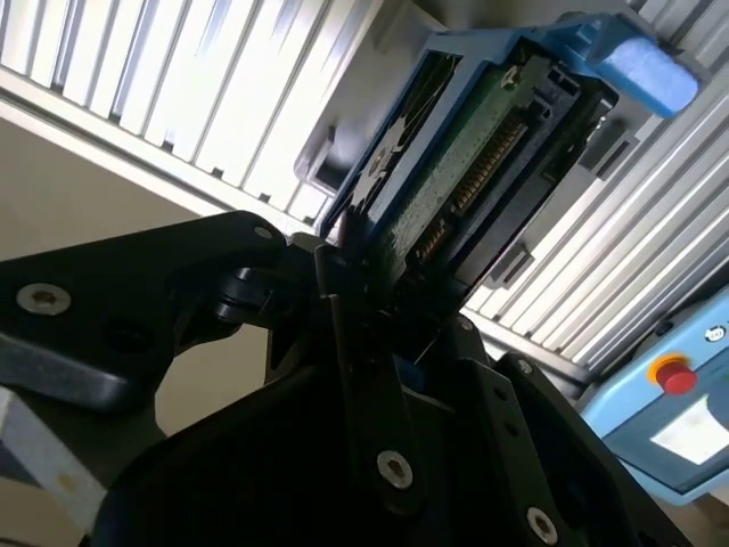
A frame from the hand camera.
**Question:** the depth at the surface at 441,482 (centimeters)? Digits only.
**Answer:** 7.4

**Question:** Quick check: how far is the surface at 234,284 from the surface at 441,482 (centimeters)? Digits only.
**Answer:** 5.7

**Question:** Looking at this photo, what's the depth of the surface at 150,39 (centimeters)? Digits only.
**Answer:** 30.3

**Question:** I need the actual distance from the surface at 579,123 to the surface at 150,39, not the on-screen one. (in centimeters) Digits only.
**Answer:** 31.0

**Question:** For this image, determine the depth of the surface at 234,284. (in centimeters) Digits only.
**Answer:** 9.7

